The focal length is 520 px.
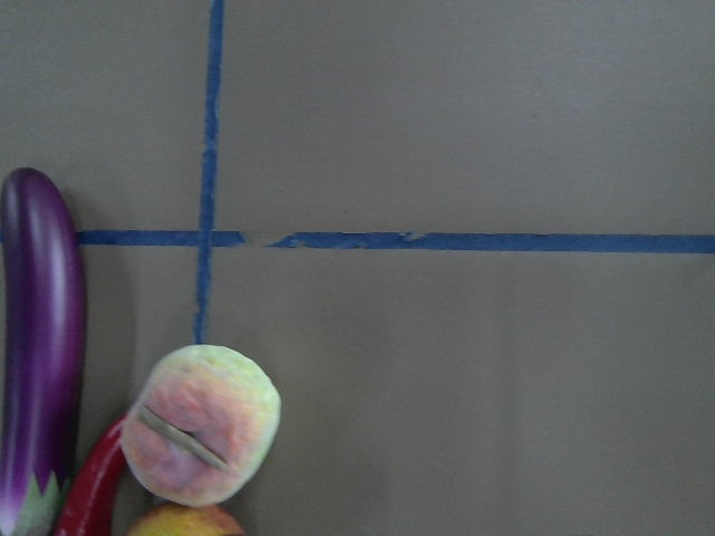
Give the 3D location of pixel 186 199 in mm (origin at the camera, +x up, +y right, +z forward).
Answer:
(44, -113, 337)

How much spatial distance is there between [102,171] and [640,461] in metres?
0.37

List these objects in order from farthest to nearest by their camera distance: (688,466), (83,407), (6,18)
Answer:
(6,18), (83,407), (688,466)

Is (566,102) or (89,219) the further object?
(89,219)

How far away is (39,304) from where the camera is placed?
30.4 centimetres

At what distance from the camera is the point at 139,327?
33.2 cm

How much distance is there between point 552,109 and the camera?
0.995 ft

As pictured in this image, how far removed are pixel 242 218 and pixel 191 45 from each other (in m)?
0.13

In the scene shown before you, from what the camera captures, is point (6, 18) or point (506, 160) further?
point (6, 18)

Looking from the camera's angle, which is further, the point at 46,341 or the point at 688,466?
the point at 46,341

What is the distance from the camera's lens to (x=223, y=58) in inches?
13.53

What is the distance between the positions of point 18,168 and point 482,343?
12.08 inches

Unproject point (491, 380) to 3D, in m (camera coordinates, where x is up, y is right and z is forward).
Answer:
(-0.065, 0.075, 0.293)

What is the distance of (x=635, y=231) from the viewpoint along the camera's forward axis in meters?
0.29

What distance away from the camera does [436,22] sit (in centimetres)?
32.1

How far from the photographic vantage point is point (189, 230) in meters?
0.33

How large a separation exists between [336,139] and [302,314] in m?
0.11

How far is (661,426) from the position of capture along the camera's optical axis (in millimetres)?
275

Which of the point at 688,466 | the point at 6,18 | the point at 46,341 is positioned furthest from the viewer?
the point at 6,18

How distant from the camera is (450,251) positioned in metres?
0.30

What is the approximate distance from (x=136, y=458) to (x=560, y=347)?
236mm

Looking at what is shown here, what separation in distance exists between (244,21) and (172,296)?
18.8cm

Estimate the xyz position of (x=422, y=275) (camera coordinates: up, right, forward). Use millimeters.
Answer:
(-5, 38, 306)
